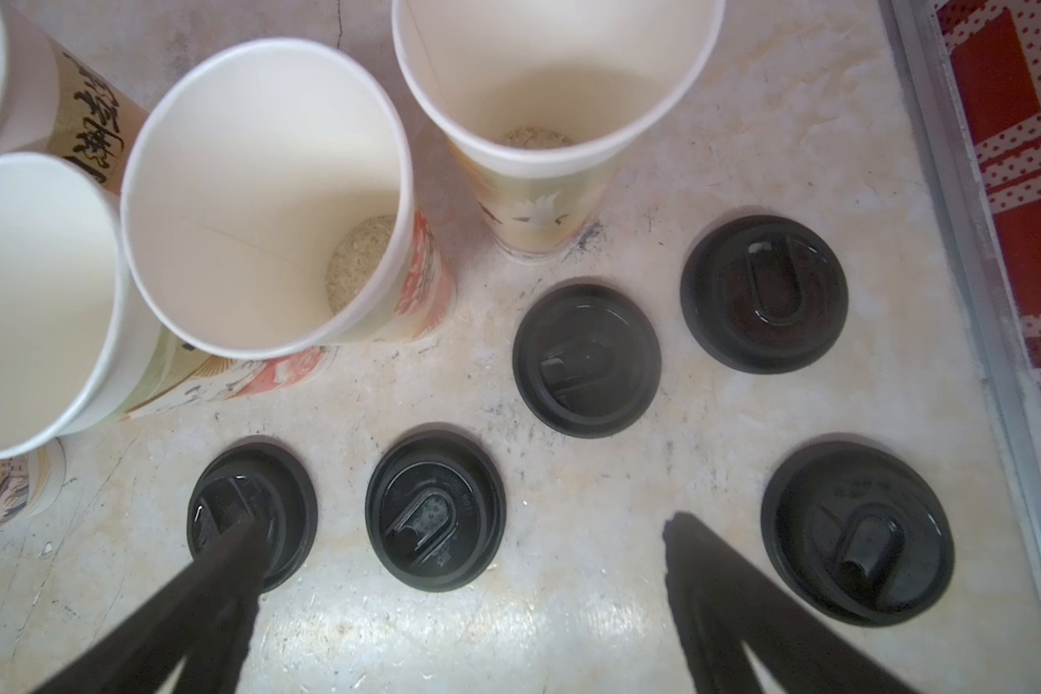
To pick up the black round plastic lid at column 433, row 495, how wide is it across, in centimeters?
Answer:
8.6 centimeters.
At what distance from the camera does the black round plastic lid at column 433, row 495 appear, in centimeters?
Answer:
25.3 centimeters.
